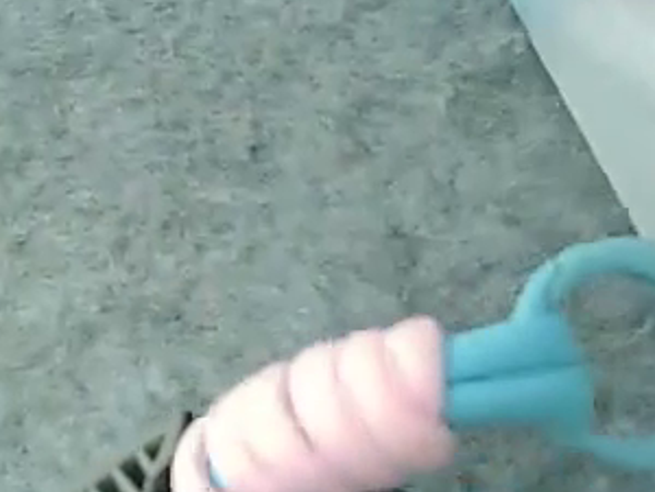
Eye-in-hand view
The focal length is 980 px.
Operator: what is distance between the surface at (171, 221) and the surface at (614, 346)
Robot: 0.114 metres
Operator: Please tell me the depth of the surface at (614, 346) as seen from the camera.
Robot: 0.218 metres
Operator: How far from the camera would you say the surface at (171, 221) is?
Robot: 0.256 metres
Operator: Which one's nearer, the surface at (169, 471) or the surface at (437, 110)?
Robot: The surface at (169, 471)
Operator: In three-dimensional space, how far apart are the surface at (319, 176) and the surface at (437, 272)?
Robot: 0.043 metres
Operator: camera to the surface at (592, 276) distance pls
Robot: 0.224 metres
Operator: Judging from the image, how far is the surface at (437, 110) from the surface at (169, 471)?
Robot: 0.169 metres
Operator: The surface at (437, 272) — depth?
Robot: 0.236 metres
